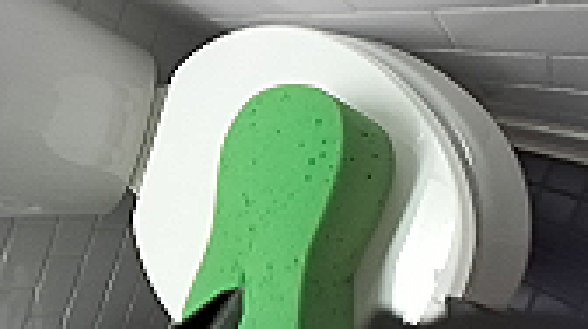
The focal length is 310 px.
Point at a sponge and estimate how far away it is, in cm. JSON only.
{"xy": [299, 201], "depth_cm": 18.0}
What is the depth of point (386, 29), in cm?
33.4
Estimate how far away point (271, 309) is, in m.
0.181
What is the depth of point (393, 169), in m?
0.207
